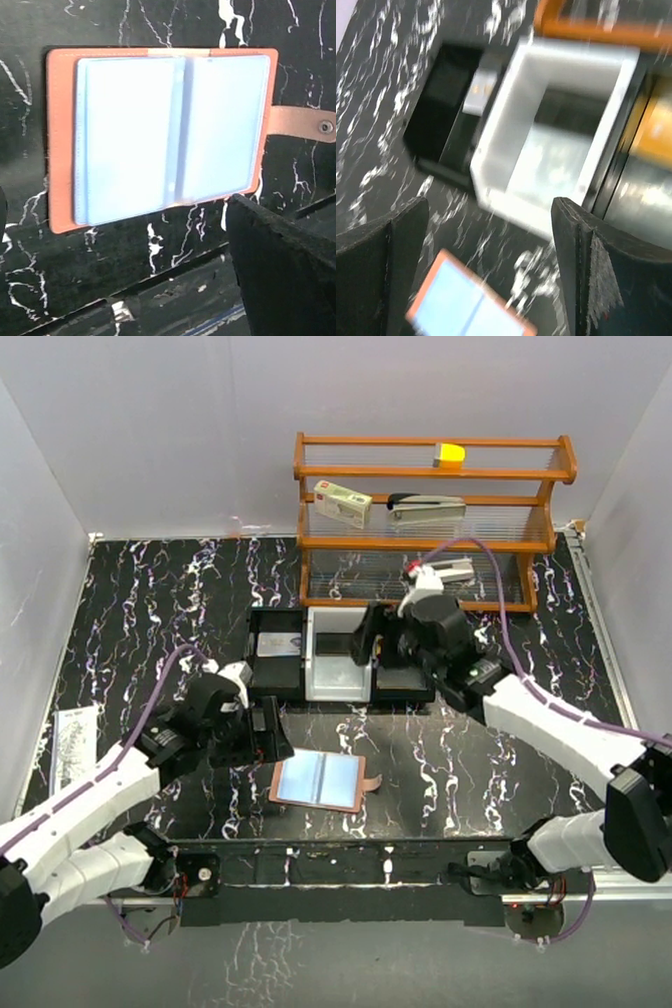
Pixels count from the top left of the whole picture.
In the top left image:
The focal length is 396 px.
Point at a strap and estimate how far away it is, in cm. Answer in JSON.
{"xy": [302, 124], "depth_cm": 27.8}
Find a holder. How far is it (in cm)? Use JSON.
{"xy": [161, 138], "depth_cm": 23.8}
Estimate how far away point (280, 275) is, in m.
0.096
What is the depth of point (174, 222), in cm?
27.6
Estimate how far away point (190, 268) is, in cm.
30.3
